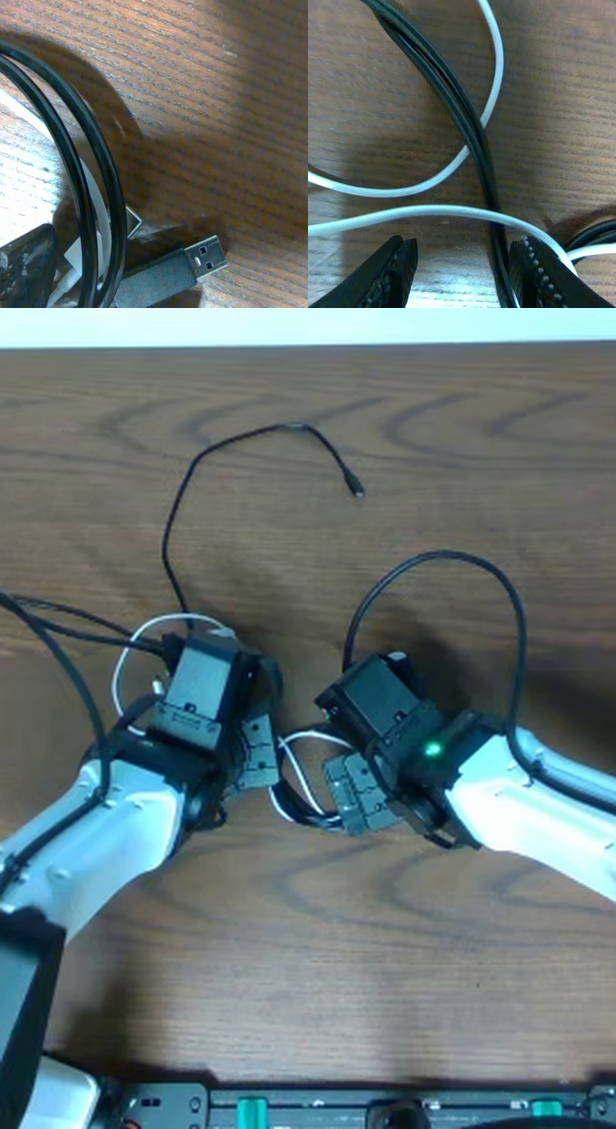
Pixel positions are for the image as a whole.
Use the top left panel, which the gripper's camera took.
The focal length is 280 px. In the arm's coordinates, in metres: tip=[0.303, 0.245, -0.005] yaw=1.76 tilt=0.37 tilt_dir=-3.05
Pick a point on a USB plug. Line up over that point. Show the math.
USB plug: pixel (198, 255)
Where the gripper would land: (181, 254)
Offset right in the picture ≈ 0.006 m
Offset up in the picture ≈ 0.000 m
Picture right, in the arm's axes = (cos(yaw), sin(yaw)) = (cos(1.76), sin(1.76)) = (-0.188, 0.982)
Picture up, in the arm's axes = (-sin(yaw), cos(yaw)) = (-0.982, -0.188)
Move = offset right × picture right + offset up × picture up = 0.006 × (-0.188, 0.982) + 0.000 × (-0.982, -0.188) = (-0.001, 0.006) m
New position = tip + move = (0.303, 0.245) + (-0.001, 0.006) = (0.302, 0.251) m
Length of the move = √((-0.001)² + 0.006²) = 0.006 m
Already lined up (within 0.02 m)? 0.006 < 0.02, so yes
